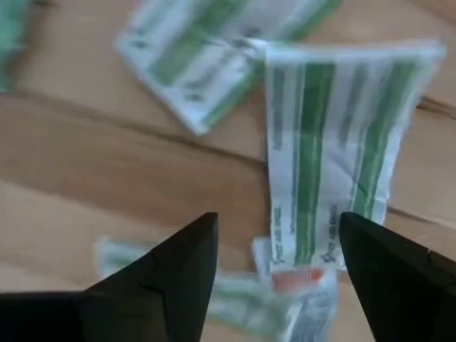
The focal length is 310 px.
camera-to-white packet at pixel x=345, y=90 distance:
87 mm
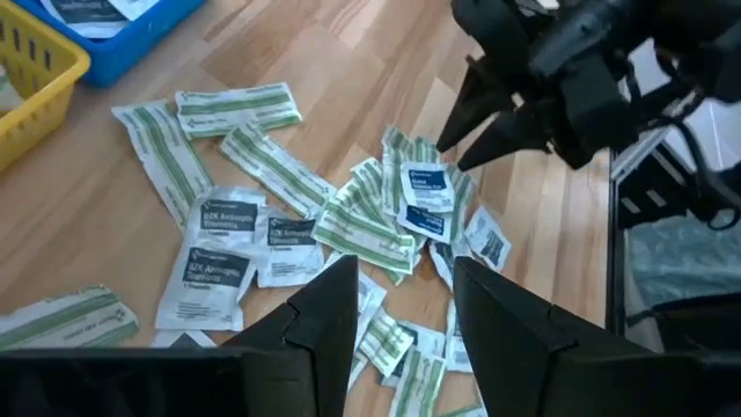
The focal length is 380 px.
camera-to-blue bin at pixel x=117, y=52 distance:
195 mm
